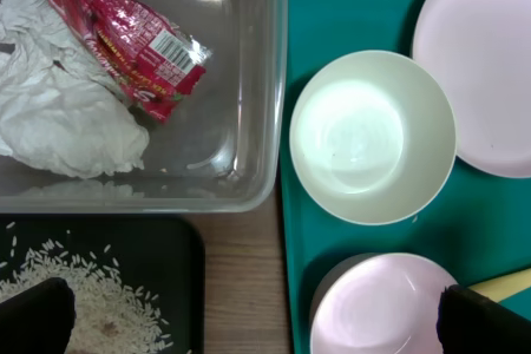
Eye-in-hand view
Laterally, the red snack wrapper lies away from the gripper tips by 73 mm left.
The TCP, moving up or down in the tool frame to center on the red snack wrapper, needs to go 24 mm up.
Measured along the approach axis, the fingertips are short of the red snack wrapper by 196 mm.
